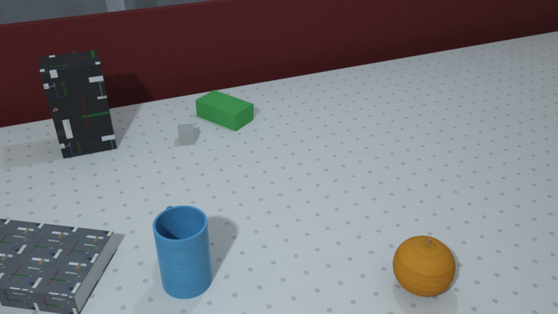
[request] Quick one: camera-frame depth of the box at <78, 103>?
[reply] approx. 86.5 centimetres
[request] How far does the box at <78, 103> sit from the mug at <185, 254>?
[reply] approx. 40.0 centimetres
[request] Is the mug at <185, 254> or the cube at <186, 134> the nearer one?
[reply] the mug
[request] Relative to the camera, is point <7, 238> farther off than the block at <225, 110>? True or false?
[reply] false
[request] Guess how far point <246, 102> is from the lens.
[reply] approx. 101.5 centimetres
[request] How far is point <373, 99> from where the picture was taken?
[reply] approx. 111.2 centimetres
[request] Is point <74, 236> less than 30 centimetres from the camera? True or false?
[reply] false
